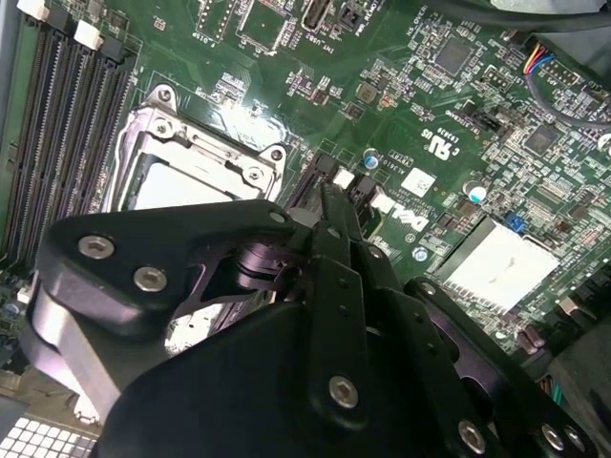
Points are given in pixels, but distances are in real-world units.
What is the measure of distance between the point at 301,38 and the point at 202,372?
137mm

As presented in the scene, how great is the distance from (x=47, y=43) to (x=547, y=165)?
0.23 m

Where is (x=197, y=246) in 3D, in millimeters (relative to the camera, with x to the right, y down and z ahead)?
(-25, 5, 90)

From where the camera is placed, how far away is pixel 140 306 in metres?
0.07

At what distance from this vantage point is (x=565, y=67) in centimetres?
15.7

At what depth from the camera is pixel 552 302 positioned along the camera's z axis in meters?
0.22

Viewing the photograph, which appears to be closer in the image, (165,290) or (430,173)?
(165,290)

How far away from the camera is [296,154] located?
0.587 ft

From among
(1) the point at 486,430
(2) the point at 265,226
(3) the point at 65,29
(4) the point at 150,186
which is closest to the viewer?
(1) the point at 486,430

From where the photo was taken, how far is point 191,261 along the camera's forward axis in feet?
0.30

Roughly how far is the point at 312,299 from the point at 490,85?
133mm

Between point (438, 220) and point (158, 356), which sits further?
point (438, 220)

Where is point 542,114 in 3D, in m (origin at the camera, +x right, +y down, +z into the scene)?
(0.106, -0.050, 0.167)

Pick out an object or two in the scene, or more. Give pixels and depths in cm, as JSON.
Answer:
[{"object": "socket", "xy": [181, 162], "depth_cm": 17.6}]

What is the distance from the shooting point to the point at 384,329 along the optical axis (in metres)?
0.10

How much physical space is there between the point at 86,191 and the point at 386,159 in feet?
0.49

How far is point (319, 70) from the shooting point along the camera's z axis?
160 millimetres

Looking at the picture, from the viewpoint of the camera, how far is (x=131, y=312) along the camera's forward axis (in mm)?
67
